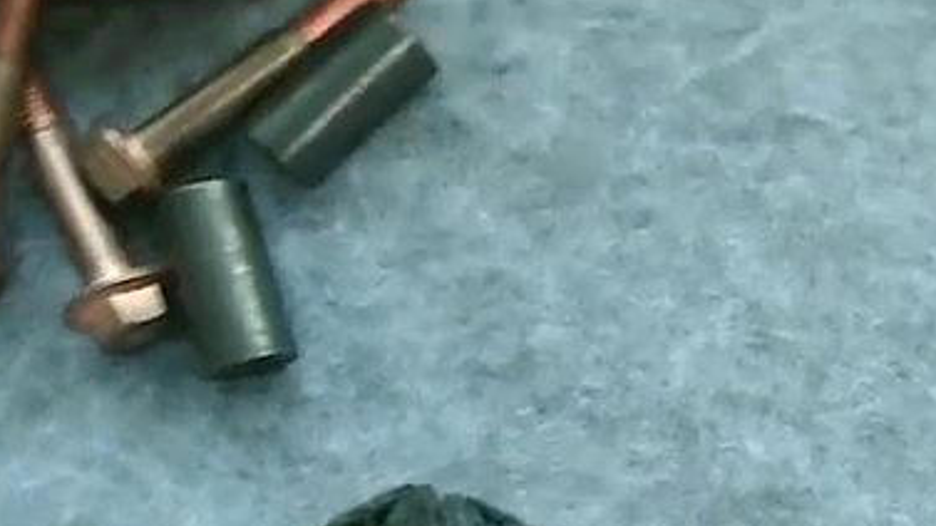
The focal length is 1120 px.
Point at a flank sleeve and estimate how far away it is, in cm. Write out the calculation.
Position in the image: (224, 279)
Endpoints: (193, 182), (251, 371)
Apparent span = √((251 − 193)² + (371 − 182)²) = 198 px
True span ≈ 3.6 cm
Depth = focal length × true span / apparent span = 1120 × 3.6 / 198 = 20.4 cm
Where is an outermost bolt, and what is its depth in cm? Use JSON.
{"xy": [252, 80], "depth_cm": 20.9}
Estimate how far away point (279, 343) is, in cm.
19.9
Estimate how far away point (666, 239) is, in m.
0.21
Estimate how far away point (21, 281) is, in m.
0.22
